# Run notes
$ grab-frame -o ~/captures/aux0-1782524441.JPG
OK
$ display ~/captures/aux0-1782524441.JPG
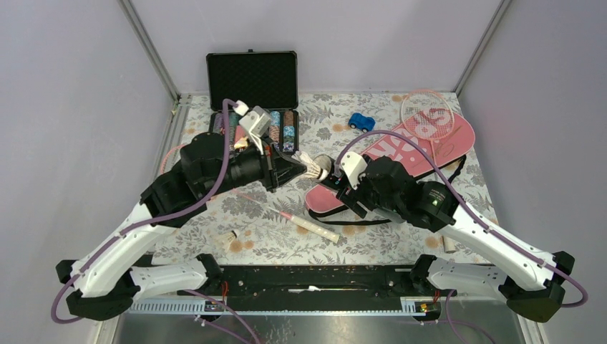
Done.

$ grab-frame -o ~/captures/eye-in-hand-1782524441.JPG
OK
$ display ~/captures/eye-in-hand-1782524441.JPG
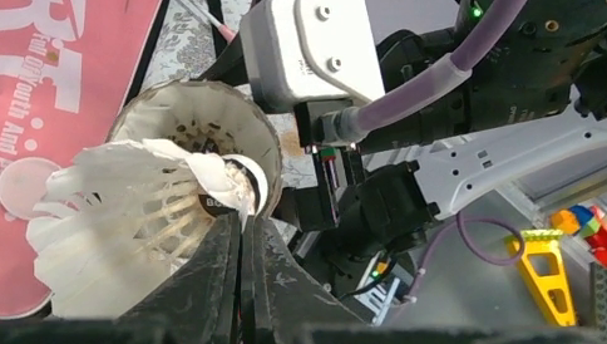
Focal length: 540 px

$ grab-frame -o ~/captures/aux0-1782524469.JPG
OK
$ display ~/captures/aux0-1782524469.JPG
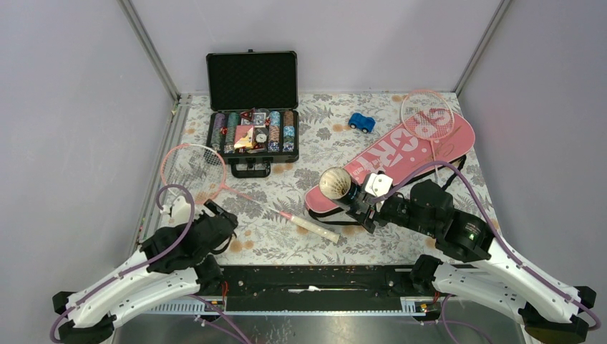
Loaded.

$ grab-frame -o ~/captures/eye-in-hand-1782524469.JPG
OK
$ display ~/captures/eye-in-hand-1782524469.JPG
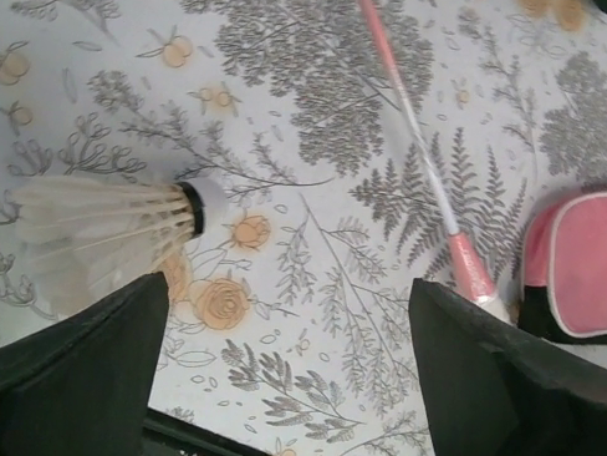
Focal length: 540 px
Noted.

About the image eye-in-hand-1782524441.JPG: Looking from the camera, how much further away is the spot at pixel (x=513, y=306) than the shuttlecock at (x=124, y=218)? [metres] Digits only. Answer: 0.605
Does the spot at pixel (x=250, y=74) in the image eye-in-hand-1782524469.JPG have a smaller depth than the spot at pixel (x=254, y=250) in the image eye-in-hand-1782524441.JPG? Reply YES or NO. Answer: NO
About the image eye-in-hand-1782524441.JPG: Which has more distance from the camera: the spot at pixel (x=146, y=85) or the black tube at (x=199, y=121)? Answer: spot at pixel (x=146, y=85)
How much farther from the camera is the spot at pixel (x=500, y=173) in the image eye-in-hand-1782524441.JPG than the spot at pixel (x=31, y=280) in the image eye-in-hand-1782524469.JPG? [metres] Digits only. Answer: 0.298
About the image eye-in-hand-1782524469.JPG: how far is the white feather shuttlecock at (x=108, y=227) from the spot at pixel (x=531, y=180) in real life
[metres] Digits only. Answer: 0.294
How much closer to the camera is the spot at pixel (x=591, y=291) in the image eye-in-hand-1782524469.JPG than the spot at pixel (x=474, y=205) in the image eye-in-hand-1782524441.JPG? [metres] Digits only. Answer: 0.421
